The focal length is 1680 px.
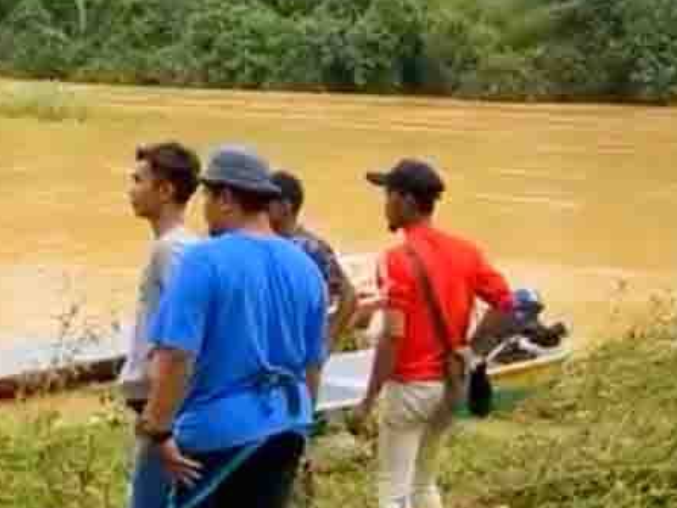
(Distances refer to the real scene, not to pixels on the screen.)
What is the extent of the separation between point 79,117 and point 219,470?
92.6 ft

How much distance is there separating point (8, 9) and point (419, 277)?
47.9m

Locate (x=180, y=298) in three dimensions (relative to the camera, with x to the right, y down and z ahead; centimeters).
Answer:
(-33, 9, 346)

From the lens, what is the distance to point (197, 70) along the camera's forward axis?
46394 mm

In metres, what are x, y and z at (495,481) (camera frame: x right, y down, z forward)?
(0.53, 0.77, 5.75)

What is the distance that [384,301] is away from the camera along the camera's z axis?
166 inches

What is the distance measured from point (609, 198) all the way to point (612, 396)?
1400cm

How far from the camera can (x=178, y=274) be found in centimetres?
349

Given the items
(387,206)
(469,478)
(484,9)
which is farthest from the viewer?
(484,9)

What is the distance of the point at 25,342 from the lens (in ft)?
30.7

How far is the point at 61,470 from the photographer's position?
19.4 ft

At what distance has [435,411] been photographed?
14.0ft

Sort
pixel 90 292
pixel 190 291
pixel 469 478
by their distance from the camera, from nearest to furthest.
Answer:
pixel 190 291 → pixel 469 478 → pixel 90 292

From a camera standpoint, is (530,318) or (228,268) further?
(530,318)

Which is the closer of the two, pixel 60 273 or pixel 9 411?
pixel 9 411

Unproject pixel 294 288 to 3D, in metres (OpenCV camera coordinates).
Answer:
(-0.09, 0.07, 3.62)

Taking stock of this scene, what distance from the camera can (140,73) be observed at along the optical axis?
47.3m

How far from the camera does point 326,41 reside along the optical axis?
148ft

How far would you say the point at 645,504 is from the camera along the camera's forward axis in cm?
515

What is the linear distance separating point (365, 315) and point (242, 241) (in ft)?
5.64

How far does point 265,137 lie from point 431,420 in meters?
25.3

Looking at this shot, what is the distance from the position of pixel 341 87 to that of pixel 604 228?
1103 inches

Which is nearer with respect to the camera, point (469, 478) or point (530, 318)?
point (469, 478)
